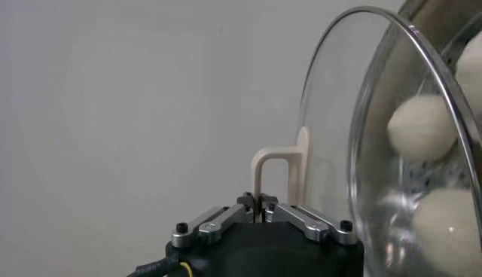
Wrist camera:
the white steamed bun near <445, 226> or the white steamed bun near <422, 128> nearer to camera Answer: The white steamed bun near <445, 226>
